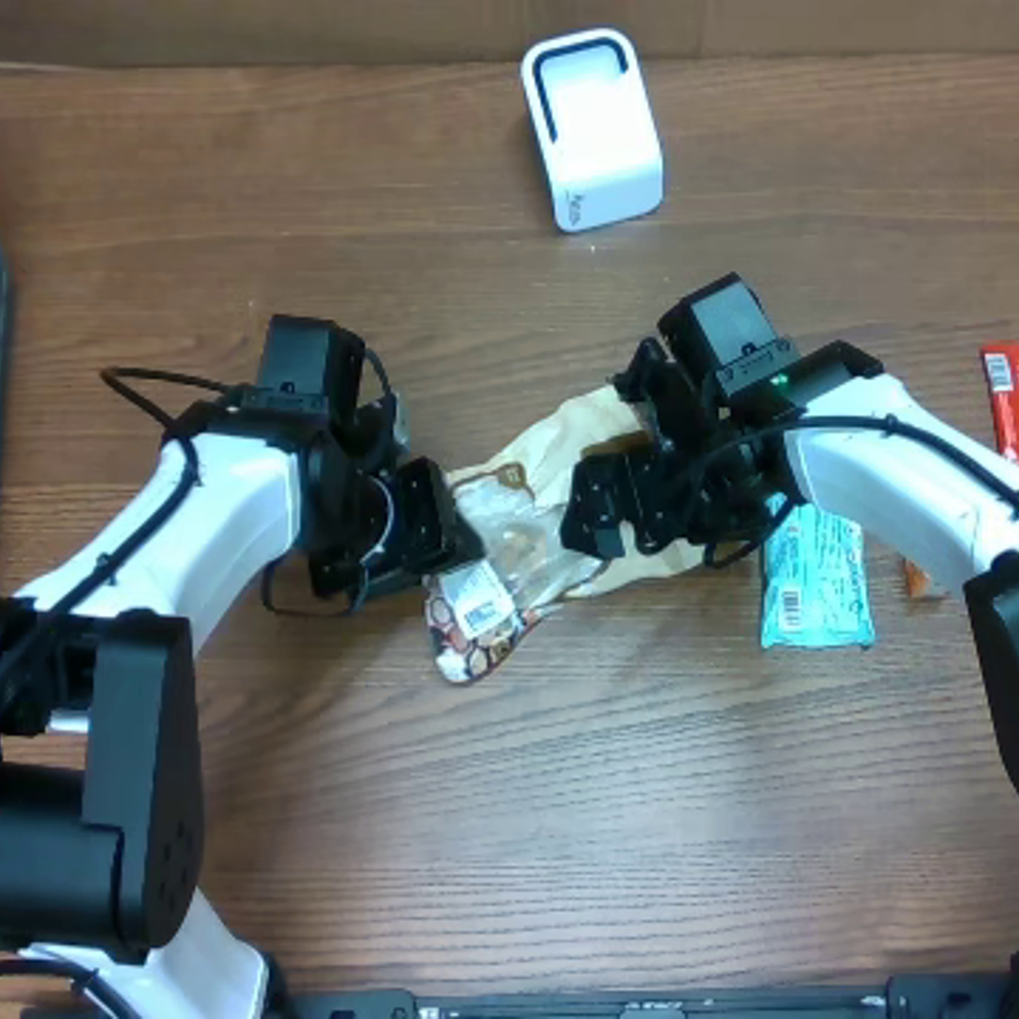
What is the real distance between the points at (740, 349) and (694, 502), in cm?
11.4
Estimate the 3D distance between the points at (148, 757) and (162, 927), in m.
0.070
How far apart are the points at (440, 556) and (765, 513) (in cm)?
21.8
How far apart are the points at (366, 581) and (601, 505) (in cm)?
15.7
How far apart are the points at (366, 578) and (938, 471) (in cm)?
39.0
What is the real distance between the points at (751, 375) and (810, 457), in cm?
10.6
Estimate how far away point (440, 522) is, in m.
0.806
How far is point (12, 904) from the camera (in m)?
0.460
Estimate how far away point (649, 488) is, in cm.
82.3
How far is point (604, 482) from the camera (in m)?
0.832
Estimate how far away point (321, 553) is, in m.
0.778
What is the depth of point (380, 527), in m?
0.790
